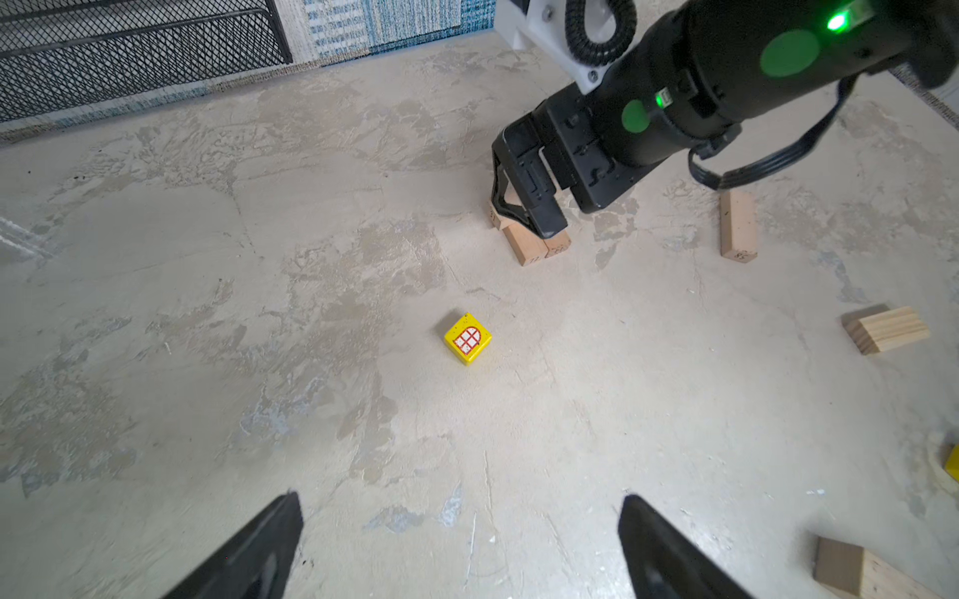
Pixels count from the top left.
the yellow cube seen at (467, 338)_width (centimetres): 3
